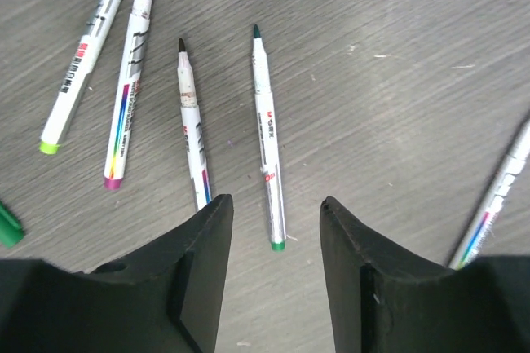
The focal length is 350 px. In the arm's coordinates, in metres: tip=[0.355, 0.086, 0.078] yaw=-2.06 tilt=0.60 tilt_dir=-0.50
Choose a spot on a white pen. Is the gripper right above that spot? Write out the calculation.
White pen: at (77, 76)
Where the gripper would land: (274, 163)
Offset right in the image ≈ -0.104 m
Offset up in the image ≈ 0.051 m
Image right, in the arm's axes = (cos(yaw), sin(yaw)) = (cos(-2.06), sin(-2.06)) = (-0.470, -0.883)
Image up, in the arm's axes = (-sin(yaw), cos(yaw)) = (0.883, -0.470)
Move = offset right * image right + offset up * image up = -0.104 * (-0.470, -0.883) + 0.051 * (0.883, -0.470) = (0.094, 0.068) m
New position = tip + move = (0.355, 0.086) + (0.094, 0.068) = (0.449, 0.154) m
Length of the move = sqrt(0.094^2 + 0.068^2) = 0.116 m
Lined up (within 0.02 m)? 0.116 >= 0.02, so no
